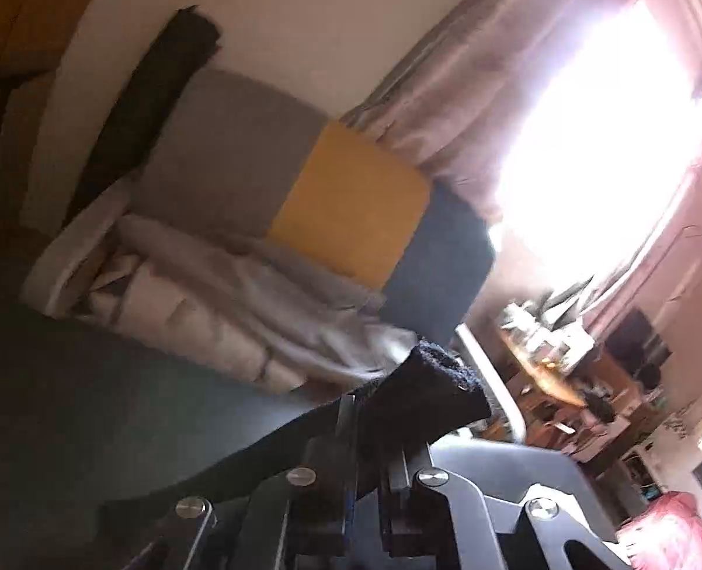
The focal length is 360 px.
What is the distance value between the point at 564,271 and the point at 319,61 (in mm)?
1518

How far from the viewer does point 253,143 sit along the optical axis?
0.848m

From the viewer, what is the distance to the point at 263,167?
2.870 ft

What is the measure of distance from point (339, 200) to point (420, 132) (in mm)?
354

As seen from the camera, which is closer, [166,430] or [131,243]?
[166,430]

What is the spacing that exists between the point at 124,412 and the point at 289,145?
74.2 cm

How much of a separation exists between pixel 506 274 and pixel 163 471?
157.1 cm

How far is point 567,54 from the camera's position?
0.910 metres

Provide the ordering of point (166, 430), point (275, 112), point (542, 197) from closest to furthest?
point (166, 430) → point (275, 112) → point (542, 197)

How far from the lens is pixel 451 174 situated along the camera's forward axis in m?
1.098

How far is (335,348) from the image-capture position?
0.845 m

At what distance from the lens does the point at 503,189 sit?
1.168 metres

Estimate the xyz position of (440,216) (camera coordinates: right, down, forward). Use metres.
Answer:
(0.277, -0.215, 1.092)

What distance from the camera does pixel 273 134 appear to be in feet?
2.812

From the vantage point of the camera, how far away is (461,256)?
1.171 m

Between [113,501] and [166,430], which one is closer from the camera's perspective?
[113,501]

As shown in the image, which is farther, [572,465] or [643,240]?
[643,240]

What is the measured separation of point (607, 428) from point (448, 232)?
1.900 m

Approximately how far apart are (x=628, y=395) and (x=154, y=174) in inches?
113.53

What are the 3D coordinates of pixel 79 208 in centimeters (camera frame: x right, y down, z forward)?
(-78.6, -23.5, 80.8)

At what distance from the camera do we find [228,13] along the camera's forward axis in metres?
0.783

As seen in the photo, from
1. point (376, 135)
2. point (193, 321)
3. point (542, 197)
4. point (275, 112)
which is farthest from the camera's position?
point (542, 197)

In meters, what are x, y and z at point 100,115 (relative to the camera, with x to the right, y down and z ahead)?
(-0.767, -0.529, 0.815)
